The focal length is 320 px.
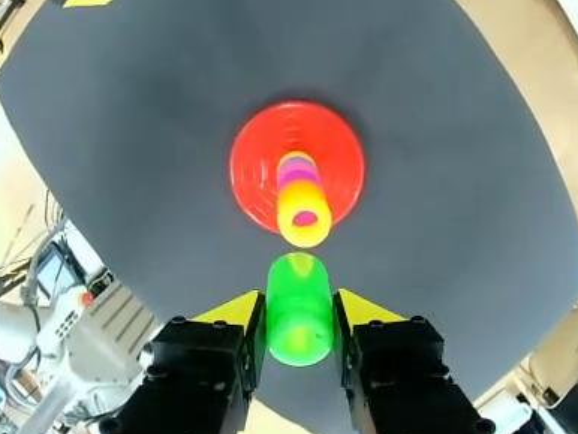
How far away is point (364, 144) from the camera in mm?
398

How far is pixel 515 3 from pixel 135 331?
1.813 meters

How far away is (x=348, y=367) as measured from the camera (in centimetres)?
8.8

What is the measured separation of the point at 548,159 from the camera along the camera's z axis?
0.398 metres

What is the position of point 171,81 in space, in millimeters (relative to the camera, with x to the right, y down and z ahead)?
(-160, -176, 375)

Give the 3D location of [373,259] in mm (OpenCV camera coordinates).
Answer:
(120, 63, 441)

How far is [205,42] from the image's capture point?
0.361 meters

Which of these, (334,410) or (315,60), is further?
(334,410)

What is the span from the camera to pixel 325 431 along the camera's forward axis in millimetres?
550

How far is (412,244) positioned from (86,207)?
0.498 meters

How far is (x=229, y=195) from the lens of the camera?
41.6 centimetres

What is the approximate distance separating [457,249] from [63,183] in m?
0.628

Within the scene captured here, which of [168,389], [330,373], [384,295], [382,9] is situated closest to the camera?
[168,389]

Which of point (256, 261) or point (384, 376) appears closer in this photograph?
point (384, 376)

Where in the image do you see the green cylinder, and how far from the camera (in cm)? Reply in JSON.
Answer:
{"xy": [295, 309], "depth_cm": 10.4}

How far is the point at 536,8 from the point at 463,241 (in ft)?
4.536

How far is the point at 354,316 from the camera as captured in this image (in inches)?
3.84

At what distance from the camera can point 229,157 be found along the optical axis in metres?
0.403
